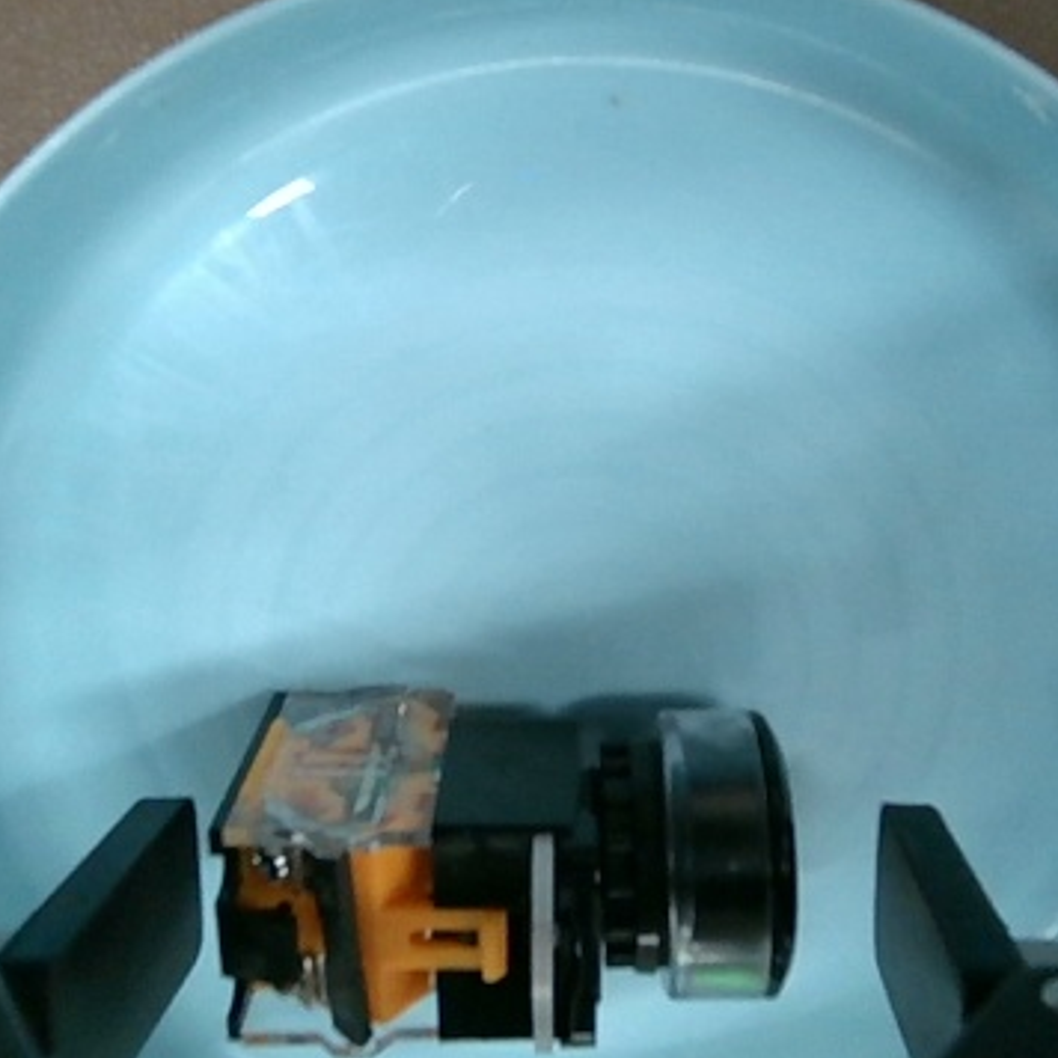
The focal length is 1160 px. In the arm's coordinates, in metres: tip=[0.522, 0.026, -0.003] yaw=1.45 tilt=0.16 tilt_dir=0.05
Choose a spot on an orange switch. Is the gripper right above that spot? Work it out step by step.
Orange switch: at (417, 881)
Spot straight below the gripper: (537, 867)
Gap right in the picture: about -0.011 m
Gap up in the picture: about 0.020 m
Picture right, in the arm's axes = (cos(yaw), sin(yaw)) = (cos(1.45), sin(1.45)) = (0.121, 0.993)
Picture up, in the arm's axes = (-sin(yaw), cos(yaw)) = (-0.993, 0.121)
Move = gap right * picture right + gap up * picture up = -0.011 * (0.121, 0.993) + 0.020 * (-0.993, 0.121) = (-0.021, -0.009) m
Goal = tip + move = (0.522, 0.026) + (-0.021, -0.009) = (0.501, 0.017) m
Distance to move = sqrt((-0.021)^2 + (-0.009)^2) = 0.023 m
Lined up (within 0.02 m)? 0.023 >= 0.02, so no
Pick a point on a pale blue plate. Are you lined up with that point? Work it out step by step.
Pale blue plate: at (601, 274)
Spot straight below the gripper: (537, 867)
Gap right in the picture: about 0.011 m
Gap up in the picture: about 0.085 m
Picture right, in the arm's axes = (cos(yaw), sin(yaw)) = (cos(1.45), sin(1.45)) = (0.121, 0.993)
Picture up, in the arm's axes = (-sin(yaw), cos(yaw)) = (-0.993, 0.121)
Move = gap right * picture right + gap up * picture up = 0.011 * (0.121, 0.993) + 0.085 * (-0.993, 0.121) = (-0.083, 0.021) m
Goal = tip + move = (0.522, 0.026) + (-0.083, 0.021) = (0.439, 0.047) m
Distance to move = sqrt((-0.083)^2 + 0.021^2) = 0.086 m
Lined up (within 0.02 m)? 0.086 >= 0.02, so no
